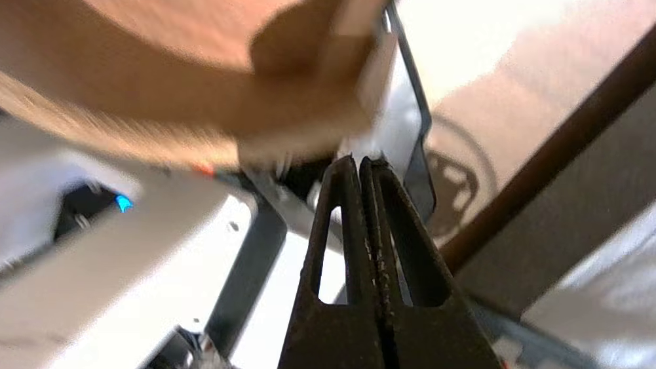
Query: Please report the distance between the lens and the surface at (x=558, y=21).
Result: ~67.4 centimetres
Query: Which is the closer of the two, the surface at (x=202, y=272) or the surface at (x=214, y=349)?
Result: the surface at (x=202, y=272)
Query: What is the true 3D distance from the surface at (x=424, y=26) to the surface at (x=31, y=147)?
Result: ~62.0 centimetres
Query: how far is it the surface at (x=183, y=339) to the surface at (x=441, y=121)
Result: ~58.6 centimetres
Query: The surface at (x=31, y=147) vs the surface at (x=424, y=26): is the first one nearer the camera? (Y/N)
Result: Y
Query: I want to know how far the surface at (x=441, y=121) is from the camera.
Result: ~79.0 centimetres
